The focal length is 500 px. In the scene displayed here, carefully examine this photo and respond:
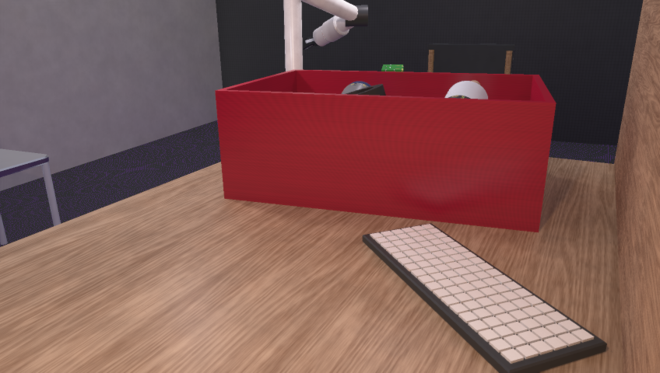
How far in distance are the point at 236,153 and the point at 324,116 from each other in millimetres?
201

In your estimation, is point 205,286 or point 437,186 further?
point 437,186

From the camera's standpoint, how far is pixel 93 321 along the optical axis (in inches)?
24.26

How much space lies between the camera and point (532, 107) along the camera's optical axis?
79.0 centimetres

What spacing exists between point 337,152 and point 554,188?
0.49 meters

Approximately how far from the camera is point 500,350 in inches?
20.80

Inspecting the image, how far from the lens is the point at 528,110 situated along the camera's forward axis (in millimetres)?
794

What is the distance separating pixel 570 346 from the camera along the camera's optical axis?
0.54 m

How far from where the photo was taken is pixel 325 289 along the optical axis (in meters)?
0.68

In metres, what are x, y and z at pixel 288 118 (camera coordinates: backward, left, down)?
(-0.927, 0.077, -0.126)

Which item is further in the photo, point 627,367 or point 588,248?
point 588,248

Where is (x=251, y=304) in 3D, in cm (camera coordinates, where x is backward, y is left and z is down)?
(-64.9, 10.2, 15.3)

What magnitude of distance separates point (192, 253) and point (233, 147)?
10.53 inches

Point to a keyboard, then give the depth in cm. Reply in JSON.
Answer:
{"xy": [483, 301], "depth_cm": 61.6}

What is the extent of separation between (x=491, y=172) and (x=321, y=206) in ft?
1.05

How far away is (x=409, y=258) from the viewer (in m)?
0.73

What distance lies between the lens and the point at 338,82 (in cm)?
127.4

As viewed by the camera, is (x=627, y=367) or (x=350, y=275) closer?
(x=627, y=367)
